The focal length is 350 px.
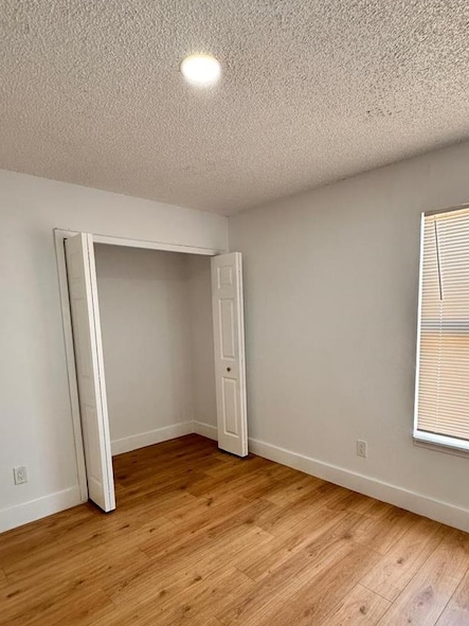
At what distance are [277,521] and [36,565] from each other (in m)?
1.58

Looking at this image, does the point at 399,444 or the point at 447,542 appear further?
the point at 399,444

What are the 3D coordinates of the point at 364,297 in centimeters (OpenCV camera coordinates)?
(103, -10, 272)

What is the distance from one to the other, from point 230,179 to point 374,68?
142 cm

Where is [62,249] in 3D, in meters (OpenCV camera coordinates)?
(-1.31, -0.45, 2.83)

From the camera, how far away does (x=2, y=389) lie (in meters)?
2.51

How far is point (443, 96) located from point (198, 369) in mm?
3526

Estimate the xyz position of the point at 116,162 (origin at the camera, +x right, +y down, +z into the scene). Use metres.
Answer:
(-0.79, -0.98, 2.57)

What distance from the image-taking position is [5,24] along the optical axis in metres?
1.40

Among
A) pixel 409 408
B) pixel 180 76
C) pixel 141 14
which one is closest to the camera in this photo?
pixel 141 14

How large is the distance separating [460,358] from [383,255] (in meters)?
0.90

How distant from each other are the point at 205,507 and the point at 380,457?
1.44 metres

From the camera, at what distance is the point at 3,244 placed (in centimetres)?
261

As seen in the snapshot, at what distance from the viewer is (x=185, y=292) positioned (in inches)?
179

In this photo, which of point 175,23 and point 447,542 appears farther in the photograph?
point 447,542

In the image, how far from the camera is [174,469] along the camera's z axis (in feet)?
10.9

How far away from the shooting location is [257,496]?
8.86 ft

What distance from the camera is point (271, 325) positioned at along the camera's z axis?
3429 millimetres

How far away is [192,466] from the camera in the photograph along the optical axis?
3377mm

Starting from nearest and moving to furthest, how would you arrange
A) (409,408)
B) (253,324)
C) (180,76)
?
1. (180,76)
2. (409,408)
3. (253,324)

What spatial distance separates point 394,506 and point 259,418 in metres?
1.50

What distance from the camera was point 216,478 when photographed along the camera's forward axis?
121 inches

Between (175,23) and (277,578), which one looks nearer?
(175,23)
